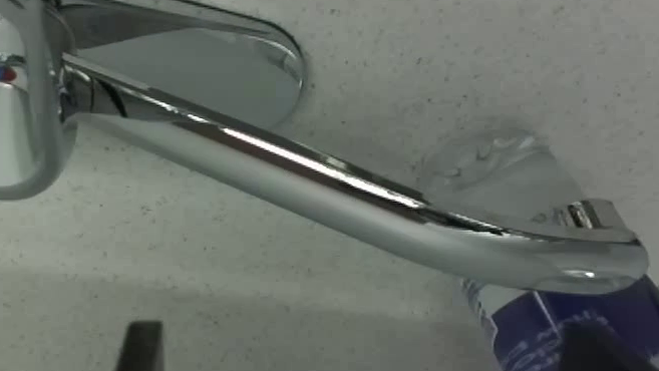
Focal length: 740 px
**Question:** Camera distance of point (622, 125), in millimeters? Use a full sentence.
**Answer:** The range from the camera to point (622, 125) is 429 mm.

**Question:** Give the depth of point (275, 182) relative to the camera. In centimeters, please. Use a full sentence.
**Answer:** The distance between the lens and point (275, 182) is 25.5 cm.

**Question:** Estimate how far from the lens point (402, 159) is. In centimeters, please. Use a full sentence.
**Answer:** From where the picture was taken, point (402, 159) is about 40.5 cm away.

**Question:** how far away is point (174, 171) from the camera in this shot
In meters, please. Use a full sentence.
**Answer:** The range from the camera to point (174, 171) is 0.369 m.

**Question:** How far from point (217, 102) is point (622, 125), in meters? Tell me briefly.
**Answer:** Straight-line distance, point (622, 125) to point (217, 102): 0.225 m.

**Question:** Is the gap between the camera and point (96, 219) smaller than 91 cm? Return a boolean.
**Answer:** true

